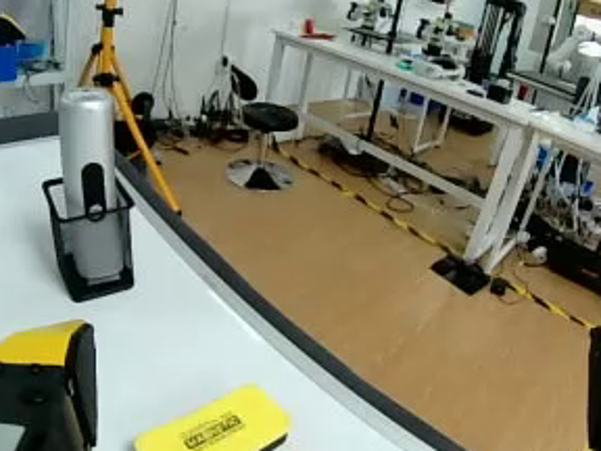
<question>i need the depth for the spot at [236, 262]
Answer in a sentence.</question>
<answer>From the viewpoint of this photo, the spot at [236, 262] is 1761 millimeters away.</answer>
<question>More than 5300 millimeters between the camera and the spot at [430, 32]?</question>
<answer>No.</answer>
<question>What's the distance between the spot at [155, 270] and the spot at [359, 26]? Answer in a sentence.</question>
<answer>The distance of the spot at [155, 270] from the spot at [359, 26] is about 2933 millimeters.</answer>
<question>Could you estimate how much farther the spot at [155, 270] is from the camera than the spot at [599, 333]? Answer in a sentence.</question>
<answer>Compared with the spot at [599, 333], the spot at [155, 270] is farther from the lens by 361 millimeters.</answer>
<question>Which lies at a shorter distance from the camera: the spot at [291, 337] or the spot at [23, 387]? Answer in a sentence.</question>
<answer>In this photo, of the spot at [291, 337] and the spot at [23, 387], the one closer to the camera is the spot at [23, 387].</answer>
